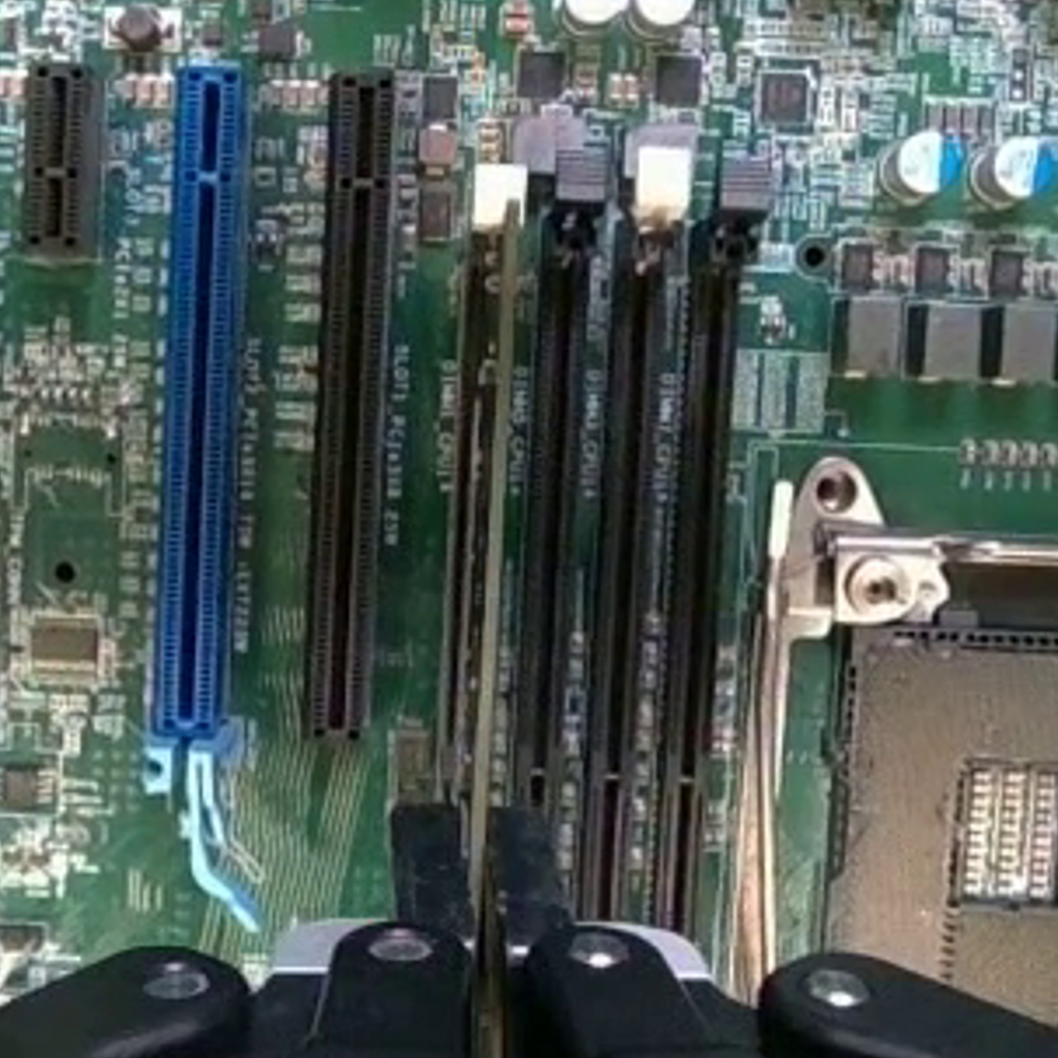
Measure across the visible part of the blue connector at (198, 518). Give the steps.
Actual size ≈ 10.8 cm
Edges: (192, 68), (203, 892)
Apparent size = √((203 - 192)² + (892 - 68)²) = 824 px
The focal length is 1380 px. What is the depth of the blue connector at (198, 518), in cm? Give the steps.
Distance from the camera = focal length · actual size / apparent size = 1380 · 10.8 / 824 = 18.1 cm
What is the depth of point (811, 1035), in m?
0.098
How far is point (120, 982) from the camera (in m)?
0.104
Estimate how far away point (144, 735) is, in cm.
19.5
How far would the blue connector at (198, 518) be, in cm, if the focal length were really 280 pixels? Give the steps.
Distance from the camera = focal length · actual size / apparent size = 280 · 10.8 / 824 = 3.7 cm
